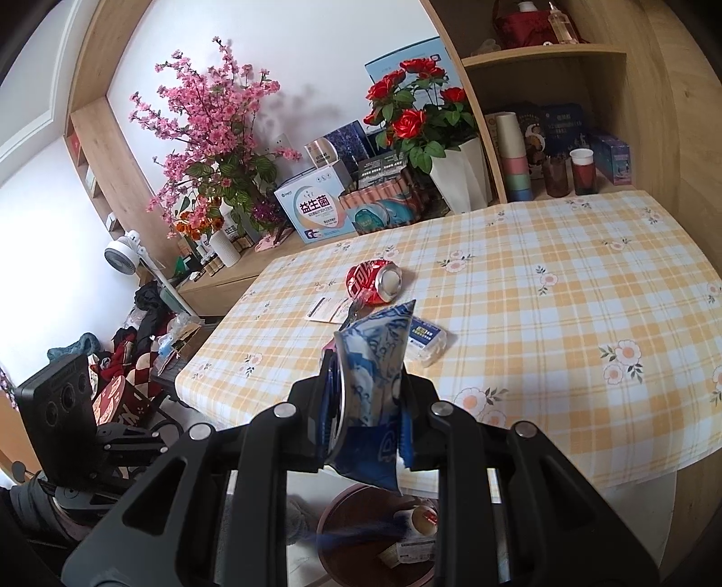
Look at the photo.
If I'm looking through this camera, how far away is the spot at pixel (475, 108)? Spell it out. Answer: forty-six centimetres
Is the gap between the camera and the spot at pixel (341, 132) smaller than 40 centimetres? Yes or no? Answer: no
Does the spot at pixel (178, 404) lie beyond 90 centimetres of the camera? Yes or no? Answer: yes
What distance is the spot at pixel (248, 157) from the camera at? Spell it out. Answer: one hundred four centimetres
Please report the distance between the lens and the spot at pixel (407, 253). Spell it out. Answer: sixty-one centimetres
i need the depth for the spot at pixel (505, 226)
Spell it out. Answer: fifty-two centimetres
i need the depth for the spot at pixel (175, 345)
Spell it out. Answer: one hundred twelve centimetres
